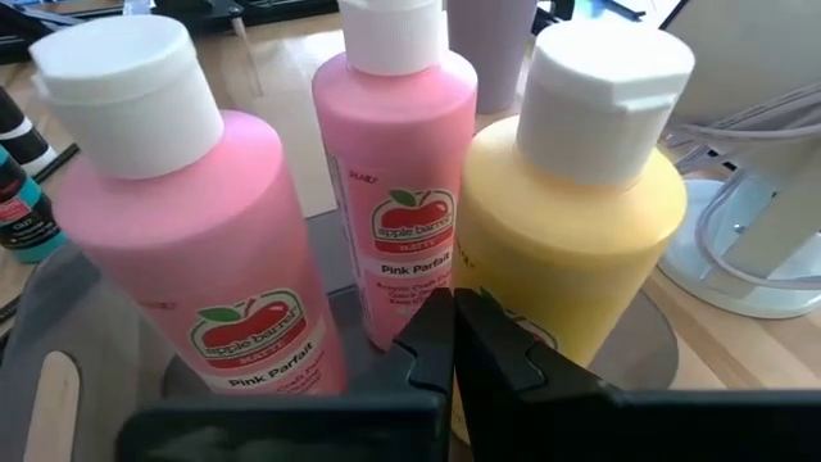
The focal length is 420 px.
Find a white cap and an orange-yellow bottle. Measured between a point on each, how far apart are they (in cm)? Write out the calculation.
White cap: at (121, 84), depth ~ 7.1 cm
Orange-yellow bottle: at (574, 196), depth ~ 7.7 cm
Gap across the image ~ 8.2 cm
Depth gap = 7.7 - 7.1 = 0.6 cm
Total distance = sqrt(gap across the image**2 + depth gap**2) = sqrt(8.2**2 + 0.6**2) = 8.2 cm
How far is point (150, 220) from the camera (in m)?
0.083
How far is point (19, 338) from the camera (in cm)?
13.4
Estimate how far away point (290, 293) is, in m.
0.113
